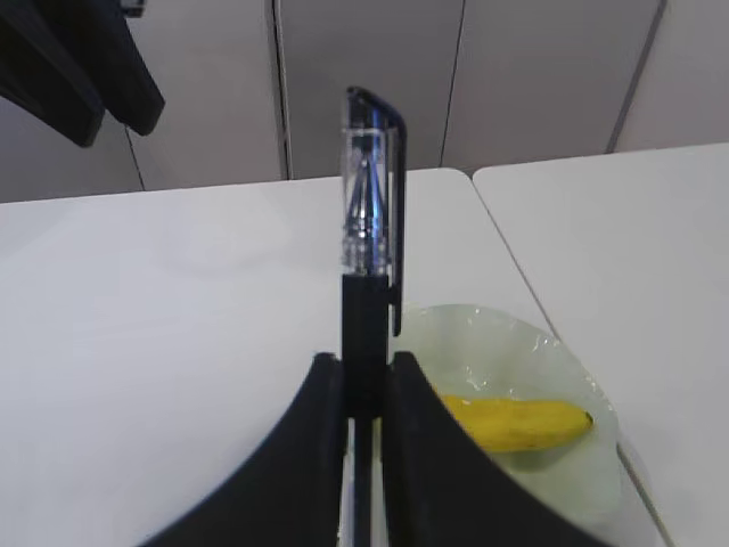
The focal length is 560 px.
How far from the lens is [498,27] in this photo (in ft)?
4.04

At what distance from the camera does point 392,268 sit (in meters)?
0.11

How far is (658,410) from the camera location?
513 mm

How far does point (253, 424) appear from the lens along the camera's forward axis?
0.48 m

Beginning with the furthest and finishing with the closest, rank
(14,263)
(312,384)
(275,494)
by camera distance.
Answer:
(14,263), (312,384), (275,494)

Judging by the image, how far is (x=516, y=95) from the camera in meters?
1.35

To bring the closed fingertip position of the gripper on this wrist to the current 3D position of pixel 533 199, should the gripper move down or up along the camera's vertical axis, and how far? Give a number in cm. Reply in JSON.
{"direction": "up", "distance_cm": 9.3}

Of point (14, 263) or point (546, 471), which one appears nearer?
point (546, 471)

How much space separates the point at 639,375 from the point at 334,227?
36.2 cm

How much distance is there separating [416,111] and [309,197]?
0.72 m

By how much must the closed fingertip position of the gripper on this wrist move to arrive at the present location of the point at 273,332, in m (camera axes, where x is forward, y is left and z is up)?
(0.437, 0.092, -0.055)

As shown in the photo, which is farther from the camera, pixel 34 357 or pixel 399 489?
pixel 34 357

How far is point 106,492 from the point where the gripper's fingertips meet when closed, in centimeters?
41.0

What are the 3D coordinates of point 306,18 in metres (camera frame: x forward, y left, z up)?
(1.160, 0.124, 0.481)

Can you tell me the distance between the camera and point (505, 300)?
23.64 inches

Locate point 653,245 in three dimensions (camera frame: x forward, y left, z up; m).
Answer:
(0.675, -0.343, 0.007)

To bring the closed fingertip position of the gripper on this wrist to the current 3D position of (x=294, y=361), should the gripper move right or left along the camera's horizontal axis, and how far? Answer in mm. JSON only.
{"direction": "left", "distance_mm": 68}

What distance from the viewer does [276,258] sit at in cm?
63.6

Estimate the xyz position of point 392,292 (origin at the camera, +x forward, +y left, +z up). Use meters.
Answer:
(0.112, -0.005, -0.008)

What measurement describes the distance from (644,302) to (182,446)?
0.49 meters

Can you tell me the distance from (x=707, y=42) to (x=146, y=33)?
111.6 centimetres

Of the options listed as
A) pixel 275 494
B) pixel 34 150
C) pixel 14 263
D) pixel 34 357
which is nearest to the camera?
pixel 275 494

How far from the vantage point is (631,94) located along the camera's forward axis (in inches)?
53.89

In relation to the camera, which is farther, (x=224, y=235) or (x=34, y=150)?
(x=34, y=150)

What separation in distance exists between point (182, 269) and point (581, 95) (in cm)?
110.7

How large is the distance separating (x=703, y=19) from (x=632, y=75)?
223 mm

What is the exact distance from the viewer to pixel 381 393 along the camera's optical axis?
112 mm
